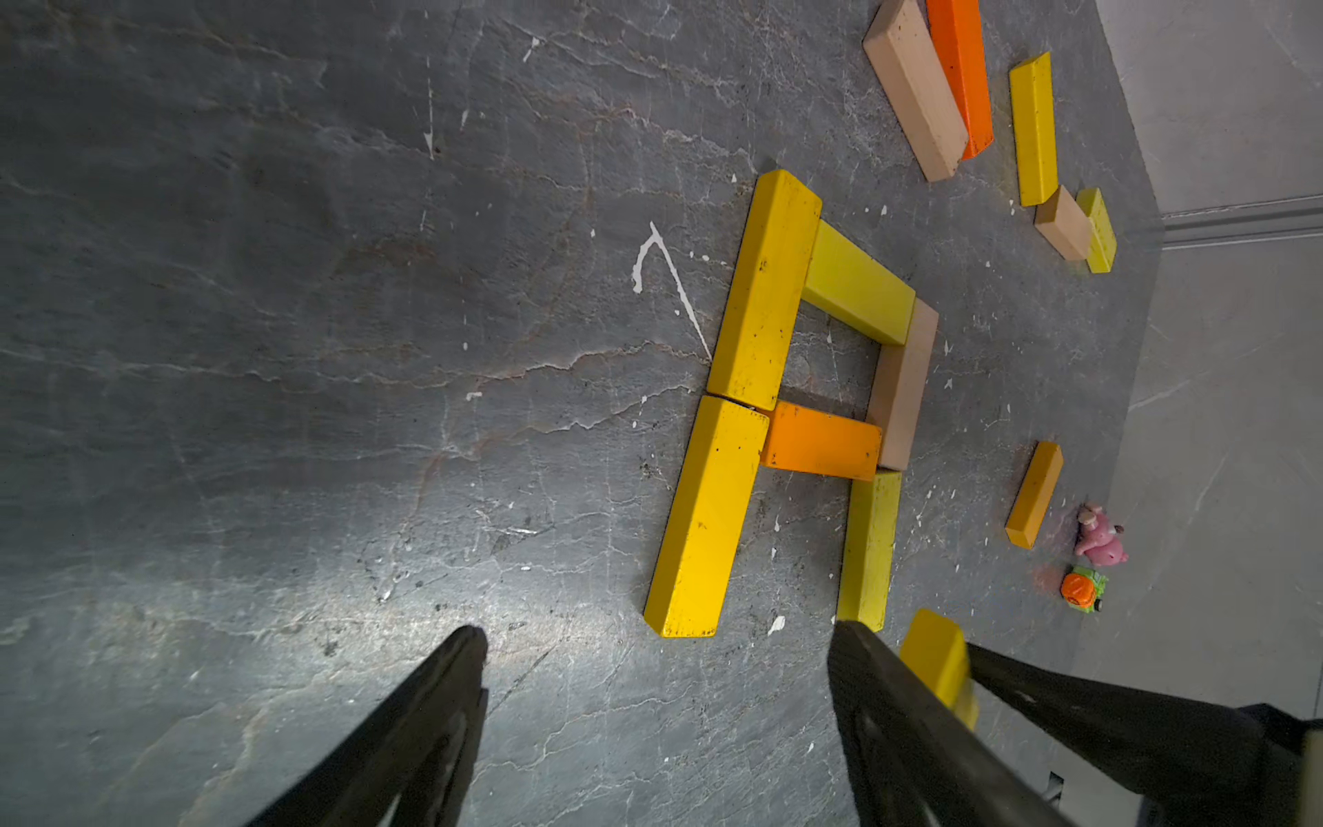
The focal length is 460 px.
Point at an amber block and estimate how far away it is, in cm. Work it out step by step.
Location: (1036, 494)
Opposite edges: (1016, 545), (1055, 443)
Size in pixels = sqrt((1055 - 1016)**2 + (545 - 443)**2) = 109 px
Physical size ~ 9.5 cm
Depth = focal length * physical size / size in pixels = 460 * 9.5 / 109 = 40.1 cm
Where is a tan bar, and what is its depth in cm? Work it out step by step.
Location: (906, 388)
Opposite edges: (881, 467), (918, 298)
Size in pixels = sqrt((918 - 881)**2 + (467 - 298)**2) = 173 px
Physical size ~ 9.0 cm
Depth = focal length * physical size / size in pixels = 460 * 9.0 / 173 = 23.9 cm
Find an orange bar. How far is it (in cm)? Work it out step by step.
Location: (822, 446)
Opposite edges: (816, 473), (828, 413)
Size in pixels = sqrt((828 - 816)**2 + (473 - 413)**2) = 61 px
Physical size ~ 2.8 cm
Depth = focal length * physical size / size in pixels = 460 * 2.8 / 61 = 21.1 cm
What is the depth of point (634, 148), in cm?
16.5
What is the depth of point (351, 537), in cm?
12.9
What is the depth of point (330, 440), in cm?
12.4
